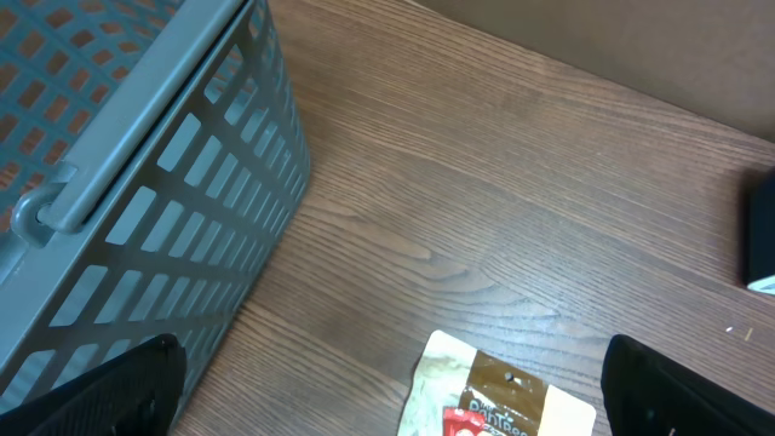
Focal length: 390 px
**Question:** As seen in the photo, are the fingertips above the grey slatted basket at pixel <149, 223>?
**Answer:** No.

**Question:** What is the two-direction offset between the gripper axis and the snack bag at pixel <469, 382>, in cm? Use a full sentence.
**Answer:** Aligning the claw with the snack bag at pixel <469, 382> in the end effector's frame takes 7.2 cm right and 21.2 cm down.

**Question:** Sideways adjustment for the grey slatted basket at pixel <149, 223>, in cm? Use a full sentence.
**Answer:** The lateral offset of the grey slatted basket at pixel <149, 223> from the gripper fingertips is 10.7 cm left.

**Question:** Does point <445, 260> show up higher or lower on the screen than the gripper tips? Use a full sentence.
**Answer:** In the image, point <445, 260> appears higher than the gripper tips.

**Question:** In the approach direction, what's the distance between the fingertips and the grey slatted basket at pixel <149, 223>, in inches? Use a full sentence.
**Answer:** The approach depth from the fingertips to the grey slatted basket at pixel <149, 223> is about 3.3 in.

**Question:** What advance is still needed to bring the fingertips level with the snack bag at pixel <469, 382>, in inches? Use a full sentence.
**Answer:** To be level with the snack bag at pixel <469, 382>, the gripper must still advance 7.1 in.

